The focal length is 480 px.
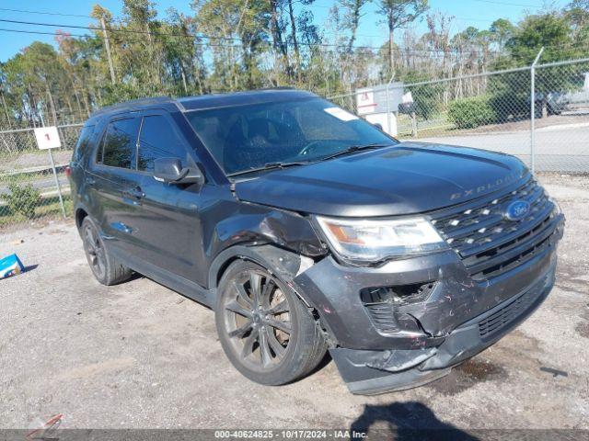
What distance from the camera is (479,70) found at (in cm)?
4350

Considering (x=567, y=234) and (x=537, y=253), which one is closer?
(x=537, y=253)

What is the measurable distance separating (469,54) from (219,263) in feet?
155

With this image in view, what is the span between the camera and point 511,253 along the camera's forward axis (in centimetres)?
259

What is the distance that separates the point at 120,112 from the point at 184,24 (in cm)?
3334

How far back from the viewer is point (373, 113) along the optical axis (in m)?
16.5

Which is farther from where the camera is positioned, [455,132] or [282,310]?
[455,132]

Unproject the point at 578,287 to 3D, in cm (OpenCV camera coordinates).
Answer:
(245, 58, 414)

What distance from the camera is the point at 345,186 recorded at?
8.66 feet

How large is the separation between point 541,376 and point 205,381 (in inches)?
84.8

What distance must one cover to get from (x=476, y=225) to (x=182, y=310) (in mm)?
3073

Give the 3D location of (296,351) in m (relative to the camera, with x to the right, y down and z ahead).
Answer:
(0.01, 0.75, 2.74)

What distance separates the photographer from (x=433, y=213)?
7.95ft

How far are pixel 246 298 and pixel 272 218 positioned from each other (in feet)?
2.18

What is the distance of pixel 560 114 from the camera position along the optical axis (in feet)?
73.4

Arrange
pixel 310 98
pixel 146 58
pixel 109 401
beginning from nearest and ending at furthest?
pixel 109 401, pixel 310 98, pixel 146 58

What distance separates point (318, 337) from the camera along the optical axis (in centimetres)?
271

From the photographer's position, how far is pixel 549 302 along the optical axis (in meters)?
3.89

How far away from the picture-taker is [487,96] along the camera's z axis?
2228 centimetres

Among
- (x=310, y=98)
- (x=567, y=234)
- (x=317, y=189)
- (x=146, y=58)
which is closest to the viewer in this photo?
(x=317, y=189)

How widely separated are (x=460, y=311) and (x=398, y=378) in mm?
460

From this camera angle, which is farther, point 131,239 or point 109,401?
point 131,239

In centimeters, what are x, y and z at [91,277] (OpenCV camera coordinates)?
(-262, 73, 618)
